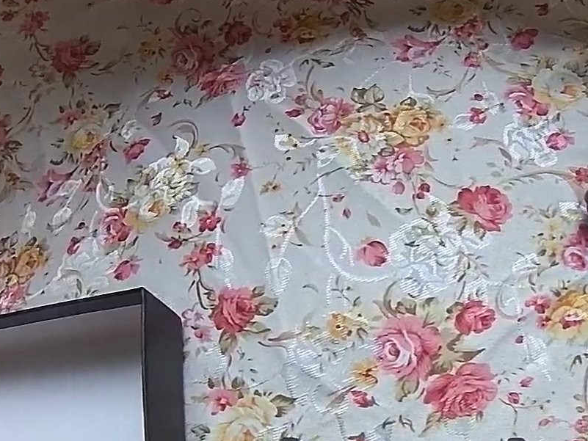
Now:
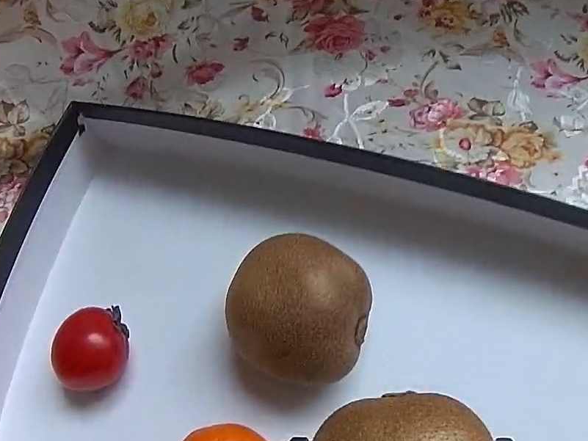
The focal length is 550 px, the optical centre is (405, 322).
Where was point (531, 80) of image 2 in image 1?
[39, 198]
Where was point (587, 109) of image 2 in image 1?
[73, 198]
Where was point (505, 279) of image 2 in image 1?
[13, 382]
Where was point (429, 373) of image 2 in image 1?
out of view
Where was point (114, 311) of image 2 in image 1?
out of view
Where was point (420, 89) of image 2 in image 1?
out of view
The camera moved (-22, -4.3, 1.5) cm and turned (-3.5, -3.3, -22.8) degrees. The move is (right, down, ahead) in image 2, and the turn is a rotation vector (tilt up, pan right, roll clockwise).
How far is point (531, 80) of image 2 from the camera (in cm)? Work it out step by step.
In image 1: (39, 198)
Lens distortion: too large to triangulate
Depth by eye ≈ 25.7 cm
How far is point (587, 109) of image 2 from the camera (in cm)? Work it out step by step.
In image 1: (73, 198)
Lens distortion: too large to triangulate
Depth by eye ≈ 25.2 cm
